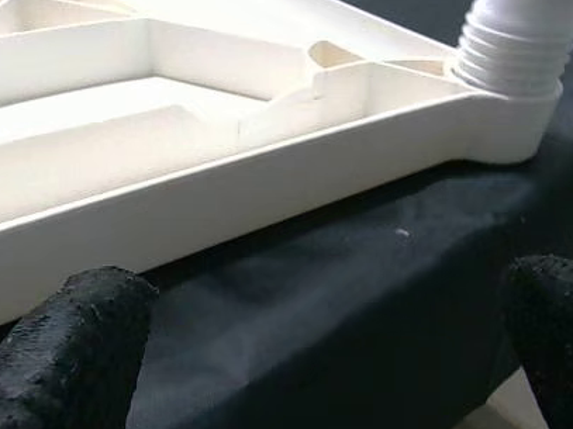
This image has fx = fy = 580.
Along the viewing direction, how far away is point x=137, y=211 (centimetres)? Approximately 18.1 centimetres
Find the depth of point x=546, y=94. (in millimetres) Approximately 263 millimetres
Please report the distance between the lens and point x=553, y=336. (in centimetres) Approximately 8.4 centimetres
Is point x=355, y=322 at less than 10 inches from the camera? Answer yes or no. Yes
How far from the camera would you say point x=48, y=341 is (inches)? Approximately 2.7 inches
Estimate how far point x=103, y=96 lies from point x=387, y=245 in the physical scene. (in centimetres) Approximately 17.8 centimetres
